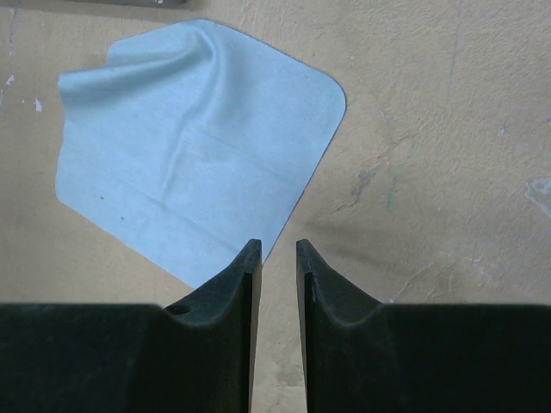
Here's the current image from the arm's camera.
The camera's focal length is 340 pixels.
The camera is separated from the blue cloth at (189, 147) by 17.4 centimeters.
From the viewpoint, point (374, 282) is farther than point (391, 90) by approximately 2.9 centimeters.
Point (474, 151) appears at a camera distance of 13.9 centimeters.
Point (253, 35) lies at a distance from the blue cloth at (189, 147) of about 6.2 centimeters.
